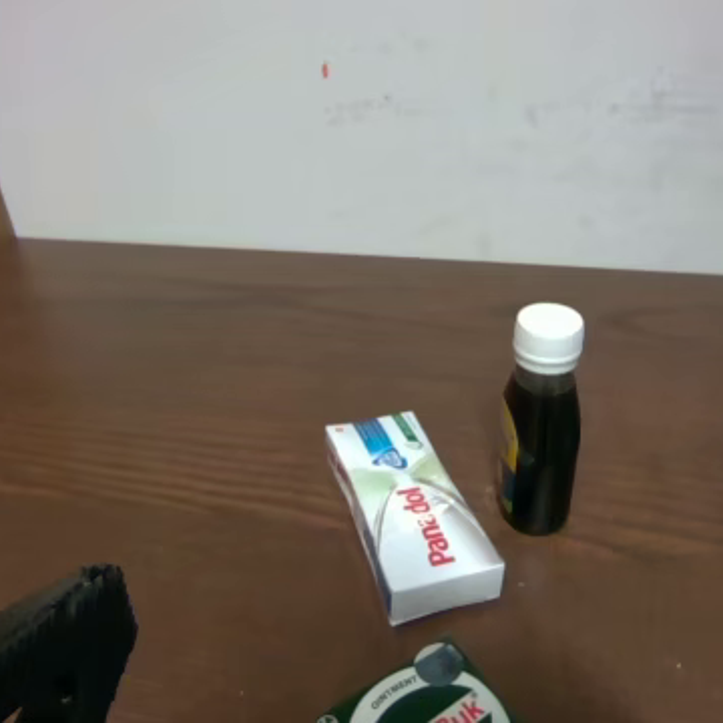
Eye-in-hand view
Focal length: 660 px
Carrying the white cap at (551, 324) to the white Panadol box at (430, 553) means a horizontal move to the left in the frame.
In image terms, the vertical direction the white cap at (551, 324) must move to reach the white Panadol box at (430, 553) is down.
